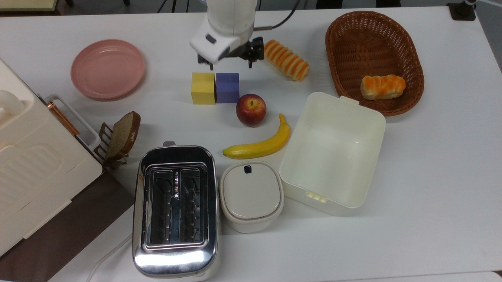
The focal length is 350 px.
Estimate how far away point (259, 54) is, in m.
0.781
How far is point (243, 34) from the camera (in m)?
0.640
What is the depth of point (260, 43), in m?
0.752
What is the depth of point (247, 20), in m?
0.610
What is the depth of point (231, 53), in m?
0.712
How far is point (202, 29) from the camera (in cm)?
64.0
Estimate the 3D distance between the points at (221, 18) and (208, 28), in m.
0.058
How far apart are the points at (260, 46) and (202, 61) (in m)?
0.135
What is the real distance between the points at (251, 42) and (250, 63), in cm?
7.6
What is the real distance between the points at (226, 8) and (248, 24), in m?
0.077
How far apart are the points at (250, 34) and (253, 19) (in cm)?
4.0
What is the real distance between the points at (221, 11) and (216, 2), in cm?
1.9
